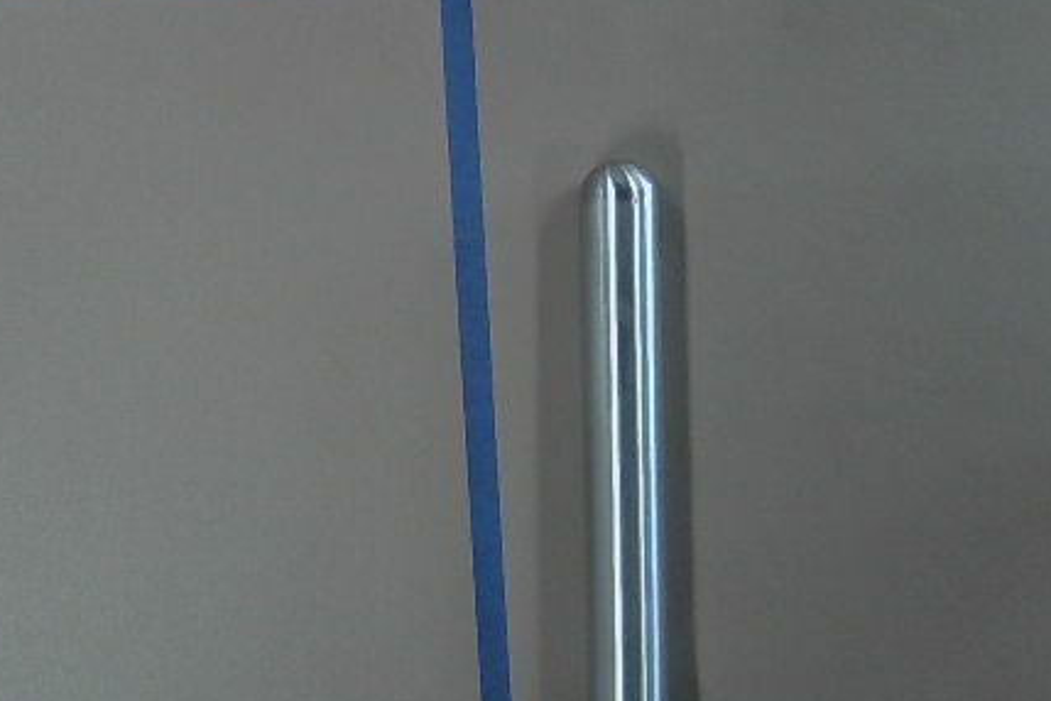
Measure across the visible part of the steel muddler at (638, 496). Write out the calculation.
True size ≈ 2.5 cm
Opposite edges: (589, 496), (667, 496)
Size in the image = 667 − 589 = 78 px
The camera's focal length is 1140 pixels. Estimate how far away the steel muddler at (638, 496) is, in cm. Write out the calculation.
Depth = focal length × true size ÷ size in the image = 1140 × 2.5 ÷ 78 = 36.5 cm
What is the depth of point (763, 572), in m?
0.373
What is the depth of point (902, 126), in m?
0.362
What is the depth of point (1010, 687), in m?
0.375
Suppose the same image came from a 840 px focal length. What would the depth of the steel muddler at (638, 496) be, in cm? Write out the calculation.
Depth = focal length × true size ÷ size in the image = 840 × 2.5 ÷ 78 = 26.9 cm
